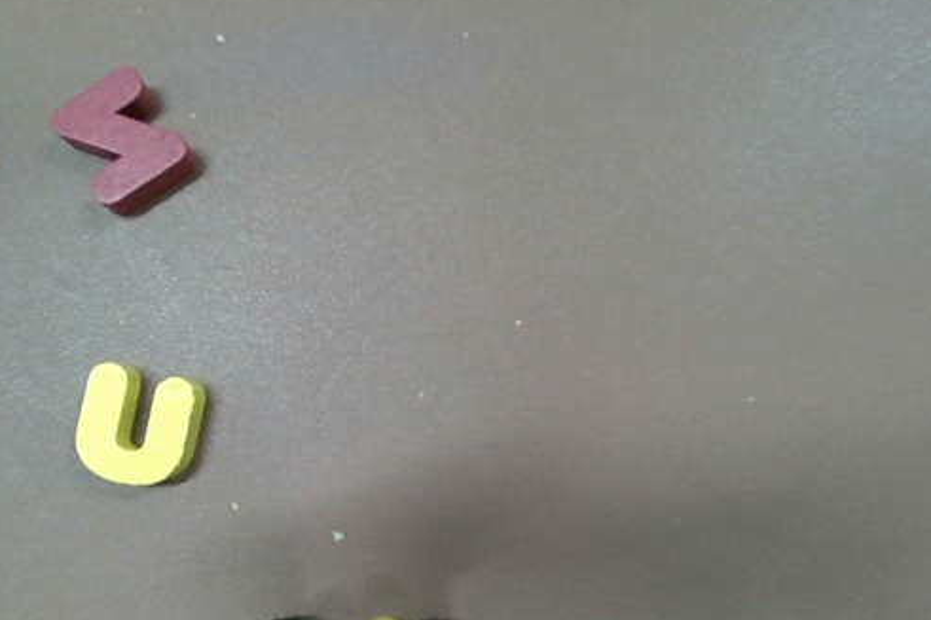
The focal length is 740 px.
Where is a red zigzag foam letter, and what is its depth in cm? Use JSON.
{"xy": [101, 122], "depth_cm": 15.5}
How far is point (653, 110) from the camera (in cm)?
16.2
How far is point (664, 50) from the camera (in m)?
0.162
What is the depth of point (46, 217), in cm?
16.2
